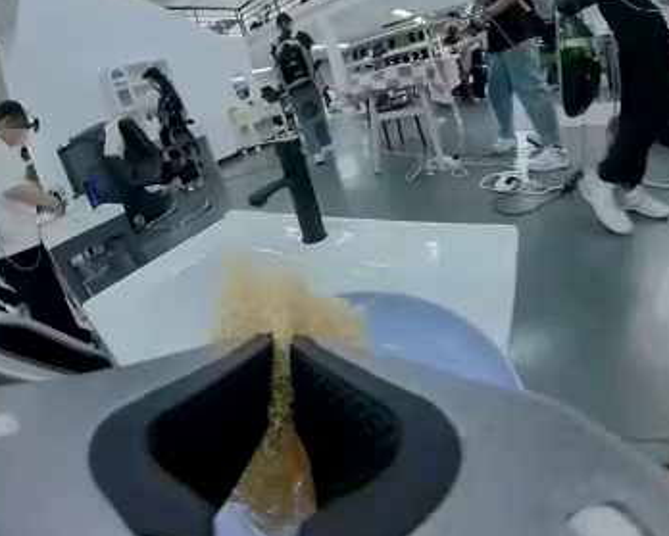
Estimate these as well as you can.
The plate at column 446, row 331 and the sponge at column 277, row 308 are 162 millimeters apart.
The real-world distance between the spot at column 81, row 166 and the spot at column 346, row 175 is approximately 2316 millimeters.
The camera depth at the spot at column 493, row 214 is 1344 millimeters.
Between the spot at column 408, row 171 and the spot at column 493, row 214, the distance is 804 millimeters.
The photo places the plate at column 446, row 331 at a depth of 233 millimeters.
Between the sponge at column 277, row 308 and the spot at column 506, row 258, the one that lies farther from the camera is the spot at column 506, row 258.
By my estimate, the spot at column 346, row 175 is 2255 millimeters from the camera.
